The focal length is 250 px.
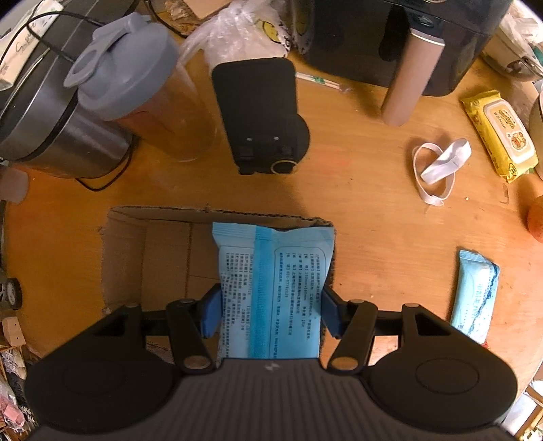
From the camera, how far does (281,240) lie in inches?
5.28

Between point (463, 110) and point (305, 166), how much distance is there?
0.271 meters

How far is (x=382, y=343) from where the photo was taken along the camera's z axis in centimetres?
24.4

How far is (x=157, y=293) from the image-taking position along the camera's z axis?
283 millimetres

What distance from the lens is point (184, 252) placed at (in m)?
0.284

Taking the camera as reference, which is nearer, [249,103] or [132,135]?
[249,103]

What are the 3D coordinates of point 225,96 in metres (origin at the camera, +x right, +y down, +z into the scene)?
(-0.036, -0.107, 0.181)

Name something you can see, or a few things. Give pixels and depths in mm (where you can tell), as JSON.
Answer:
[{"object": "wooden table", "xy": [373, 220], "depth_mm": 268}, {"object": "yellow wet-wipe pack", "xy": [499, 132]}, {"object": "open cardboard box", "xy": [153, 257], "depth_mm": 288}, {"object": "light blue tissue pack", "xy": [272, 288], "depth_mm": 127}, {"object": "cardboard tube", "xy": [411, 78], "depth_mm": 171}, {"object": "white elastic band", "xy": [438, 166]}]

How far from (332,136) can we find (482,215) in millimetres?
232

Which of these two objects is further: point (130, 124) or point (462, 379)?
point (130, 124)

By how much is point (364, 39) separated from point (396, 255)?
24.7 cm

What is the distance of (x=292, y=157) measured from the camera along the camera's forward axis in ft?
0.780

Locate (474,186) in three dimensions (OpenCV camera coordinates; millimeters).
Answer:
(277, -58, 254)

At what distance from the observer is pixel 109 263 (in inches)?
9.12

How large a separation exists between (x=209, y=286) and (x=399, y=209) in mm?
237

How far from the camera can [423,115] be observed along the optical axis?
0.270 metres

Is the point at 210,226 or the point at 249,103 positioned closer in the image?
the point at 249,103

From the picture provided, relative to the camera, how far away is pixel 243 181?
289 millimetres
